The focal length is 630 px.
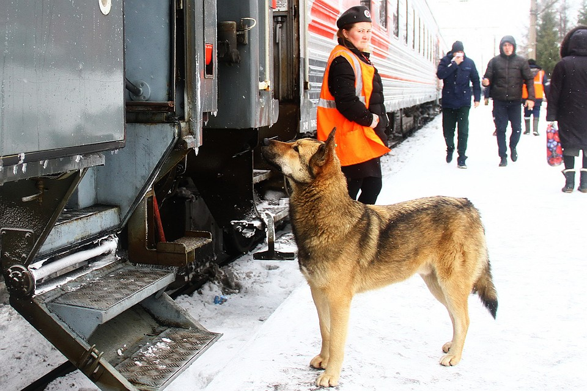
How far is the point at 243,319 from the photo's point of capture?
4438 millimetres

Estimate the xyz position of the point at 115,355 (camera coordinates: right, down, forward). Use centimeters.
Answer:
(-83, 75, 295)

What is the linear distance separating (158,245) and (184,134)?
0.65m

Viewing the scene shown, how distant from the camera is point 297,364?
3133 millimetres

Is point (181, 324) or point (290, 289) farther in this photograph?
point (290, 289)

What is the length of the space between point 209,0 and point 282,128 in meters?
2.35

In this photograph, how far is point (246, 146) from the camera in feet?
15.5

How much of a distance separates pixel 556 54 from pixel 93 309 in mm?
46619

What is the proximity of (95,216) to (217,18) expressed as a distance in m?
1.70

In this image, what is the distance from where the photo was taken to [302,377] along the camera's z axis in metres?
2.98

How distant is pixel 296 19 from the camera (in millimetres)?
5355

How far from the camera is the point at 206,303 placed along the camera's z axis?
468 cm

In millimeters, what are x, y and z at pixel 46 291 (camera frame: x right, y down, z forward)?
(-1091, 423, 2793)

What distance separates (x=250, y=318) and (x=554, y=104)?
5.20 meters

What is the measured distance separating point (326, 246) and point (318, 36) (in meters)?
3.60

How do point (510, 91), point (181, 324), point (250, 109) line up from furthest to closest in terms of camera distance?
point (510, 91)
point (250, 109)
point (181, 324)

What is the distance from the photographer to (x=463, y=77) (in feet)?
33.6

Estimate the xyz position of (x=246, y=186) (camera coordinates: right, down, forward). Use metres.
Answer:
(-0.36, -0.07, 4.77)

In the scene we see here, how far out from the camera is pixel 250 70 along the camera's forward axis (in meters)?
4.04

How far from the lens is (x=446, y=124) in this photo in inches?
415

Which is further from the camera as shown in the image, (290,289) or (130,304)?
(290,289)

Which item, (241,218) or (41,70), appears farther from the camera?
(241,218)

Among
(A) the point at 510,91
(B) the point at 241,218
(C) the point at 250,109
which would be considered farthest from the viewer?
(A) the point at 510,91
